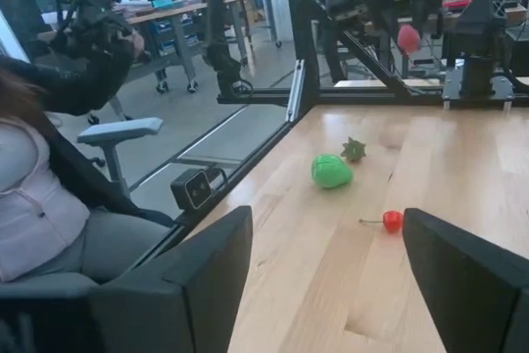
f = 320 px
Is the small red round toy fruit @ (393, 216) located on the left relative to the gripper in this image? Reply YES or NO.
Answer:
NO
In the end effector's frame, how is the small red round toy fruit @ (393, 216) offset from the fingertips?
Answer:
9.7 cm to the right, 11.7 cm down, 23.0 cm forward
